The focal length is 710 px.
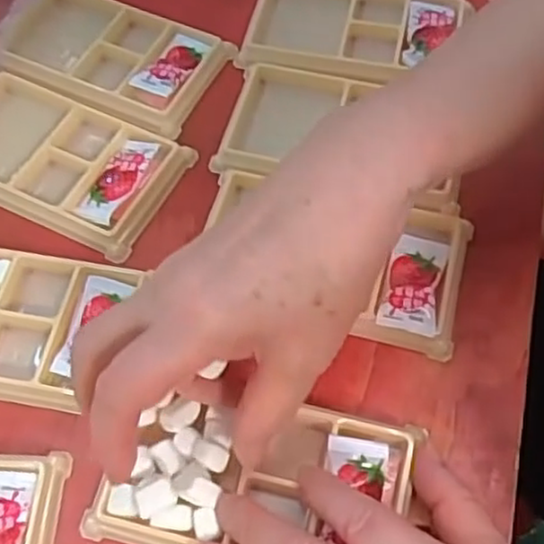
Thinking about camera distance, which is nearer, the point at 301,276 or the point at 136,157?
the point at 301,276

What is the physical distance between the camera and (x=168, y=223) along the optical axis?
1.278 feet

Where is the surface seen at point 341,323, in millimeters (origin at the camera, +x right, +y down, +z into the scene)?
(25, 18, 256)

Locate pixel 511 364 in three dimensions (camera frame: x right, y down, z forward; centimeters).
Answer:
(11.6, 4.5, 34.3)

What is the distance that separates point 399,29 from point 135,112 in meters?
0.168

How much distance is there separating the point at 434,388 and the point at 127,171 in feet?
0.649

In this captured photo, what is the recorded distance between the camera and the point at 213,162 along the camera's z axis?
401mm

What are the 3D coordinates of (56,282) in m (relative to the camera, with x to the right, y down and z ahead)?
(-0.113, 0.005, 0.375)

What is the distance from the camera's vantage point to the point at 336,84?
42.1cm

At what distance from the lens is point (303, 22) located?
47.1cm

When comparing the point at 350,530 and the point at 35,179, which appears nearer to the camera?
the point at 350,530

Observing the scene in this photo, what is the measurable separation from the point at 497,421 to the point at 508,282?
0.246 ft

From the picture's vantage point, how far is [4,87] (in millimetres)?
432

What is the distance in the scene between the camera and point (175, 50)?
433mm

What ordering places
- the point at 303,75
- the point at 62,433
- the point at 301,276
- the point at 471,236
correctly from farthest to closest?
the point at 303,75
the point at 471,236
the point at 62,433
the point at 301,276

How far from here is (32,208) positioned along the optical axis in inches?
15.37

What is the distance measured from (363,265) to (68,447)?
6.75 inches

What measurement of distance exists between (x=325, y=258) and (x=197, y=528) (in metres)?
0.135

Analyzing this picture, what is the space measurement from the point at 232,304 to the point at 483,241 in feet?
0.608

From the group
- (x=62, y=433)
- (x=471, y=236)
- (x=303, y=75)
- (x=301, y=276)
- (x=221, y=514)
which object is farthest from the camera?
(x=303, y=75)

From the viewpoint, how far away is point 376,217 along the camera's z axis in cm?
25.1

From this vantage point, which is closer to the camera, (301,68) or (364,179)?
(364,179)

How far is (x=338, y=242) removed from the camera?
0.249 meters
